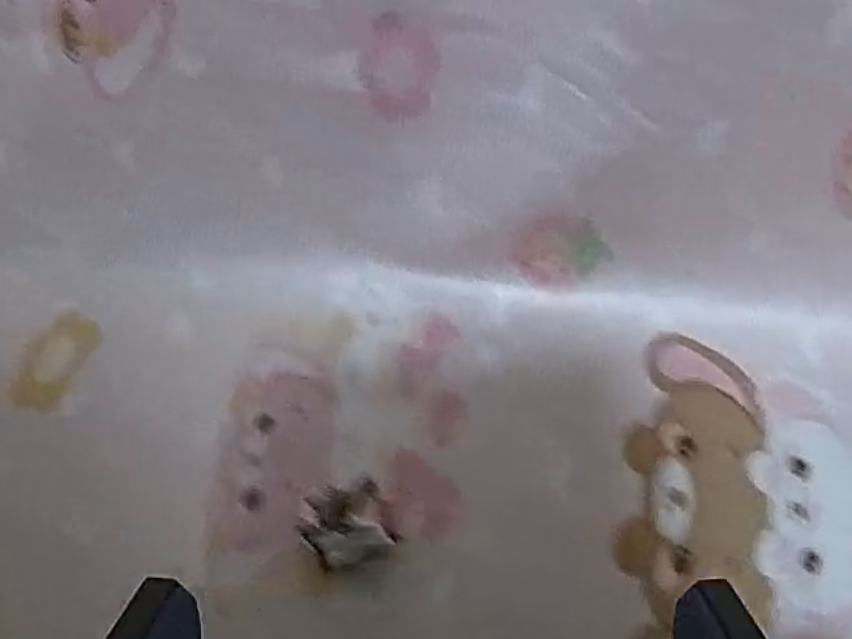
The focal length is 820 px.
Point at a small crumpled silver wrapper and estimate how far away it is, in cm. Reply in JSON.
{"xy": [350, 529], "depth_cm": 16.7}
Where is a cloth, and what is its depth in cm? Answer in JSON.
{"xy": [441, 80], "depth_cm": 17.7}
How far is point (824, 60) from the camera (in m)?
0.14
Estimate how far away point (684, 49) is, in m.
0.15
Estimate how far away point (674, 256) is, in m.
0.20
